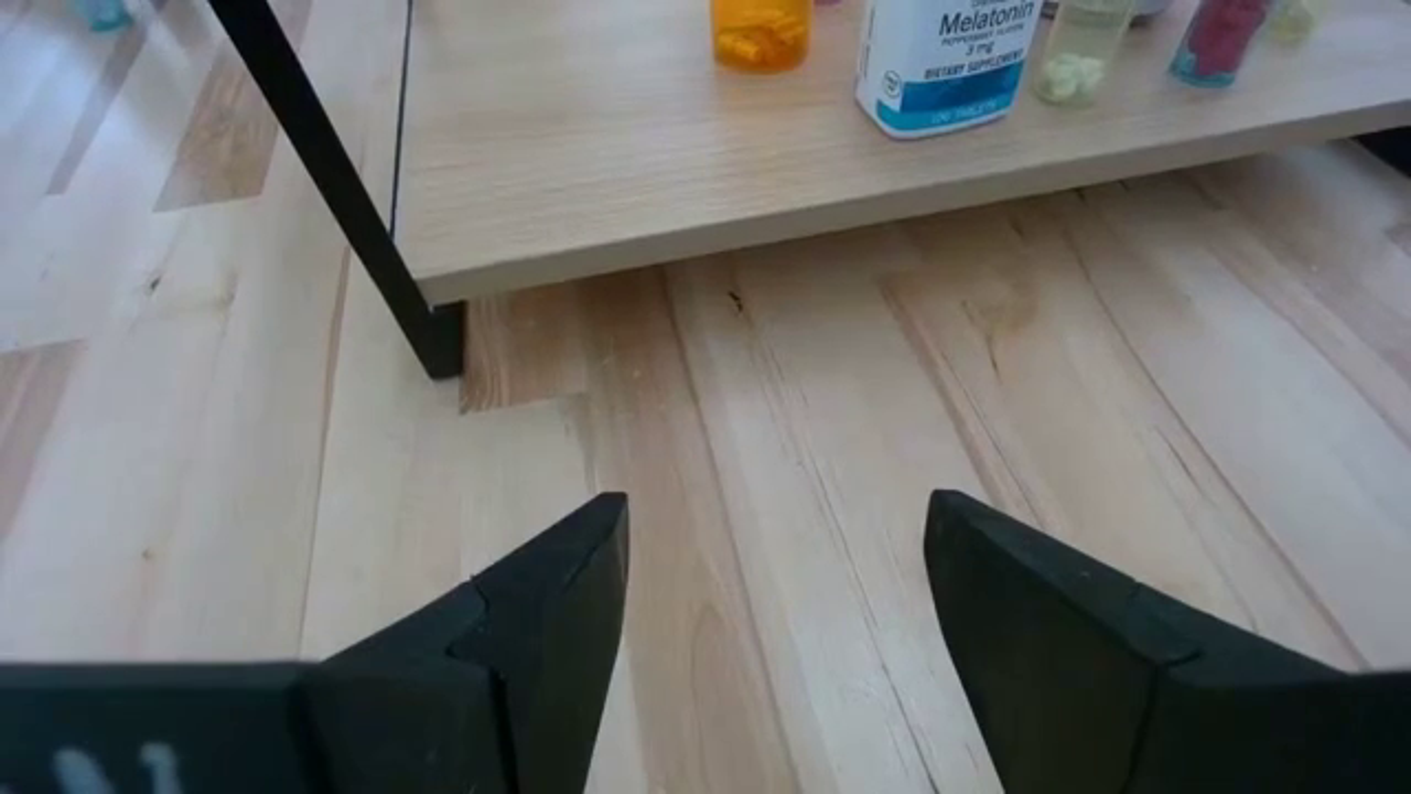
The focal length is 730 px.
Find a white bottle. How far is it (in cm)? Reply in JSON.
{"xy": [942, 45], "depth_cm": 21.6}
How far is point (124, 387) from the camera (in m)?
0.253
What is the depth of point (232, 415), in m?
0.244
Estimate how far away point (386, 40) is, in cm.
39.8
